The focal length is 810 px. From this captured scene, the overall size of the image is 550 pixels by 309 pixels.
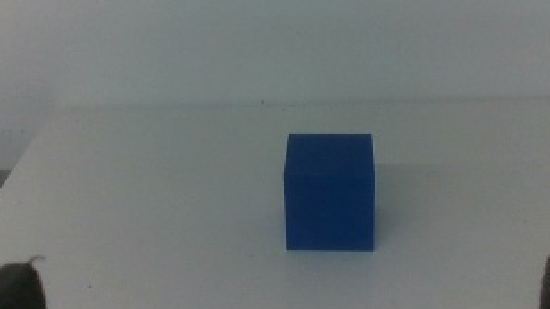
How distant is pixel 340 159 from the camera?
17.66 inches

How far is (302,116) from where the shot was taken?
2.017ft

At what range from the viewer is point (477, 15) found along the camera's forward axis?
59.6cm

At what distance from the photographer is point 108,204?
0.513m

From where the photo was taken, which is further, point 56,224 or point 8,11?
point 8,11

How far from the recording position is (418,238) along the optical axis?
1.530 feet

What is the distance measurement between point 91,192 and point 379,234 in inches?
7.45

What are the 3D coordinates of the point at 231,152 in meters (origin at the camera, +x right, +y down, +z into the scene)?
(-0.031, -0.001, 0.567)

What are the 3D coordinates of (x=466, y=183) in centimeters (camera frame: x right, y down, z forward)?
(12.2, 1.8, 51.9)

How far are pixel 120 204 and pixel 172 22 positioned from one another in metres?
0.163

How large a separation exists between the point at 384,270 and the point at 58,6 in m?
0.326

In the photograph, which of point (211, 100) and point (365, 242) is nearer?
point (365, 242)

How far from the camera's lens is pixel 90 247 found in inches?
18.53

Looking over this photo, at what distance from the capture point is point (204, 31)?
1.996ft

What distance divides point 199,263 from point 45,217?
0.114m

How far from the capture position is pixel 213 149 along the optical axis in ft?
1.883

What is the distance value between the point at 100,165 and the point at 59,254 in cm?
10.7

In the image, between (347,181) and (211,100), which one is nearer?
(347,181)

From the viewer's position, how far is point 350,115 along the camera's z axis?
0.615 m

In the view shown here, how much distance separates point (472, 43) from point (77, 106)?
1.021ft

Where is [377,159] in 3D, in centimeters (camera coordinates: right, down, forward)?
(7.0, 0.4, 55.2)
